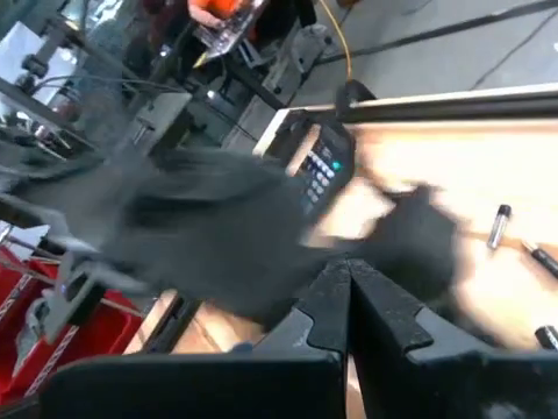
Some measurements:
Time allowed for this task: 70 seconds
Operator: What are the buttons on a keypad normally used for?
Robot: They are normally pressed to enter numbers or commands.
Operator: How far into the scene is the spot at (259, 203), counting from the camera? (in centimetres) Tell me briefly.
Robot: About 15.1 cm from the camera.
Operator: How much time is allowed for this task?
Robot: The time allowed for this task is 70 seconds.
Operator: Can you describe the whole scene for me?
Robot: A dark gripper looks out over a light wooden work surface in a cluttered indoor workspace, with blurry dark fabric across the middle of the view. A black keypad device and a few small slim items are on the surface. Red containers are visible on the left, and part of a person in orange appears at the top.
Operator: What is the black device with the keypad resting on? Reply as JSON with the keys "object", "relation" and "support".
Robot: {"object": "black device with a keypad", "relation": "on", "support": "light wooden tabletop"}
Operator: Report the depth value at the spot at (492, 179). (in centimetres) Answer in a sentence.
Robot: That's 36.0 cm.
Operator: The spot at (473, 189) closer than 77 cm to the lens?
Robot: Yes
